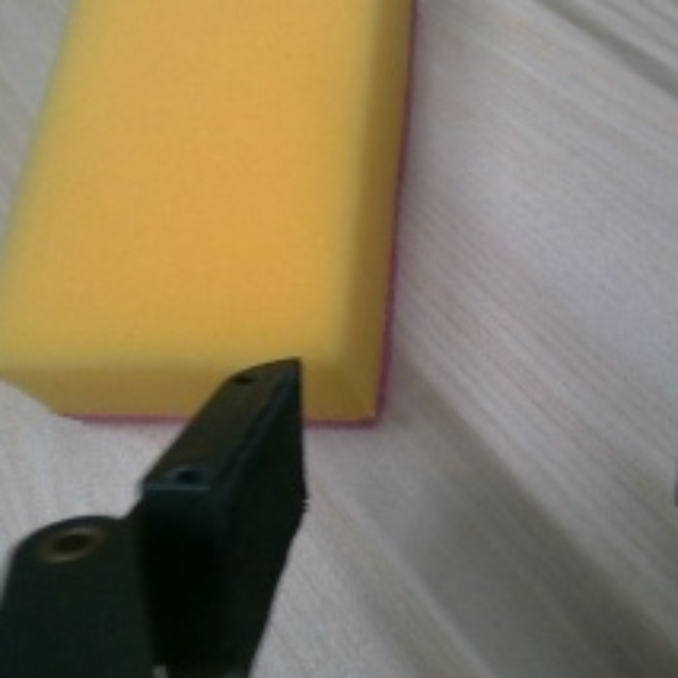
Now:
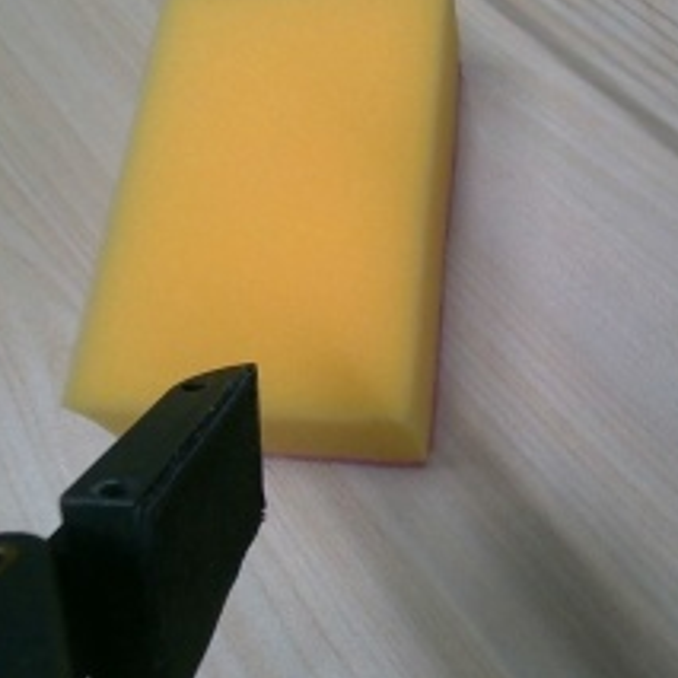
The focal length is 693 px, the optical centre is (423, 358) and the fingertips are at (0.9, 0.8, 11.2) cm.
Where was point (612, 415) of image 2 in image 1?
[583, 363]
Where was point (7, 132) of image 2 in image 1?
out of view
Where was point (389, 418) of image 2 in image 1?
[333, 377]
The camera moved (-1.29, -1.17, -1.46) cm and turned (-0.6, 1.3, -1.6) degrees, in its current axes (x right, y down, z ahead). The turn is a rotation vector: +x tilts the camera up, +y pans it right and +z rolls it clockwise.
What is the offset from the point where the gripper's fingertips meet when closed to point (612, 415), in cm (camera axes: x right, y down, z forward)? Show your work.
Match in image 1: (583, 363)
Lens distortion: small
Corrected for the turn = (583, 363) rotated by (0.6, -1.3, 1.6) degrees = (566, 360)
Shift in y = 360 - 415 = -55 px
Pixels from centre = 360 - 358 = 2 px
Depth = (focal length × move down - pixels from centre × move ahead) / shift = (693 × (-1.17) - 2 × (-1.46)) / (-55) = (-810.81 - (-2.92)) / (-55) = -807.89 / (-55) = 14.7 cm
Right of the camera = (x - centre x) × depth / focal length = (612 - 423) × 14.7 / 693 = 4.0 cm
Down from the camera = (y - centre y) × depth / focal length = (415 - 358) × 14.7 / 693 = 1.2 cm
From the fingertips = (right, down, depth) - fingertips = (4.0, 1.2, 14.7) - (0.9, 0.8, 11.2) = (3.1, 0.4, 3.5) cm
Is that point where the fingertips would close? no
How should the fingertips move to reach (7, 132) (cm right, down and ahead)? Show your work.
Match in image 1: out of view, so can't triangulate
Depth by eye ≈ 20.3 cm
Right of the camera = (x - centre x) × depth / focal length = (7 - 423) × 20.3 / 693 = -12.2 cm
Down from the camera = (y - centre y) × depth / focal length = (132 - 358) × 20.3 / 693 = -6.6 cm
From the fingertips = (right, down, depth) - fingertips = (-12.2, -6.6, 20.3) - (0.9, 0.8, 11.2) = (-13.1, -7.4, 9.1) cm
Is that point where the fingertips would close? no
